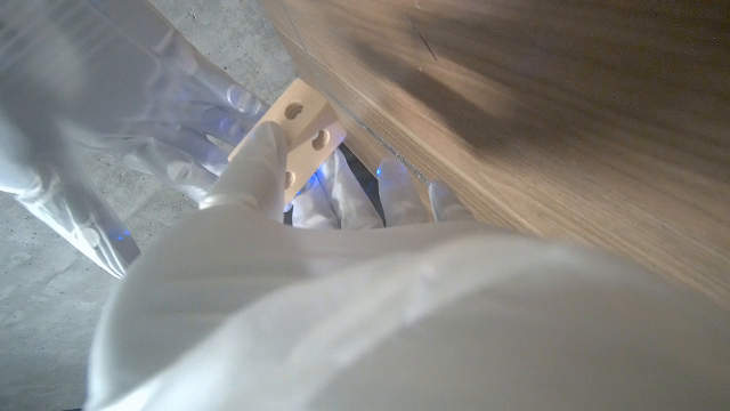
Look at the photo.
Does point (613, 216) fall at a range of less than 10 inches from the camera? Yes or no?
Yes
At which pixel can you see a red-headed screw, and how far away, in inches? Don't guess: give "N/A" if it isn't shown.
N/A
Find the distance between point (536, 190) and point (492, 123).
2.0 inches
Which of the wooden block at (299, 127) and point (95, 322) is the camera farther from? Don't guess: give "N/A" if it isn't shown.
Point (95, 322)
